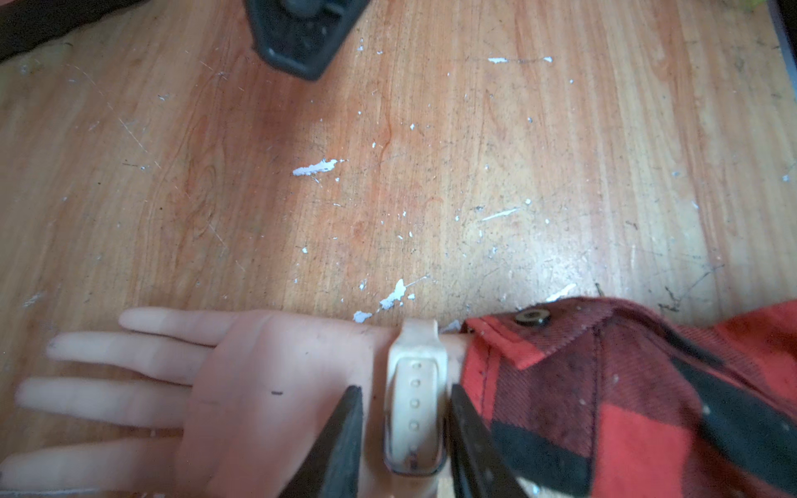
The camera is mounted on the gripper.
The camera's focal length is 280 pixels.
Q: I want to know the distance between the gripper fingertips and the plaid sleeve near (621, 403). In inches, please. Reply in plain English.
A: The plaid sleeve near (621, 403) is located 2.8 in from the end effector's fingertips.
